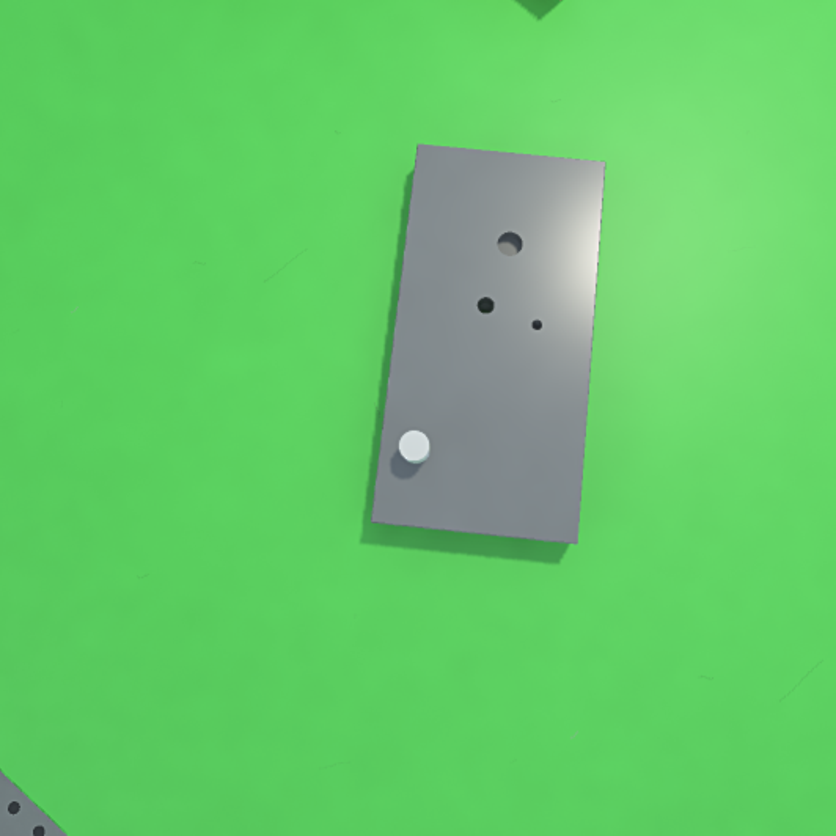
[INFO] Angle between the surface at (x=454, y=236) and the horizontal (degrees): 0
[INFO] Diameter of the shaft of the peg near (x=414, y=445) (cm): 1.1
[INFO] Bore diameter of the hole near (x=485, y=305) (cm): 0.7
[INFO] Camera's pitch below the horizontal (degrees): 81
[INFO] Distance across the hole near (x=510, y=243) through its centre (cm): 1.0
